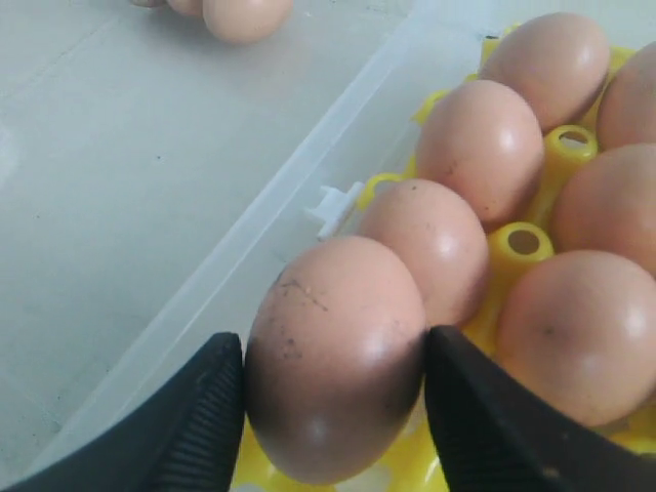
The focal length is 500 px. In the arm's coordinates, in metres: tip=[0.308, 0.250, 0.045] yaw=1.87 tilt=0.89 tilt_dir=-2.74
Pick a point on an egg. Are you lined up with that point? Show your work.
Egg: pixel (335, 353)
Where the gripper would land if lowered vertically: (333, 367)
Error right in the picture ≈ 0.002 m
Error up in the picture ≈ -0.004 m
Picture right, in the arm's axes = (cos(yaw), sin(yaw)) = (cos(1.87), sin(1.87)) = (-0.295, 0.956)
Picture up, in the arm's axes = (-sin(yaw), cos(yaw)) = (-0.956, -0.295)
Move = error right × picture right + error up × picture up = 0.002 × (-0.295, 0.956) + (-0.004) × (-0.956, -0.295) = (0.003, 0.003) m
New position = tip + move = (0.308, 0.250) + (0.003, 0.003) = (0.311, 0.253) m
Distance to move = √(0.003² + 0.003²) = 0.004 m
Lined up (within 0.02 m)? 0.004 < 0.02, so yes
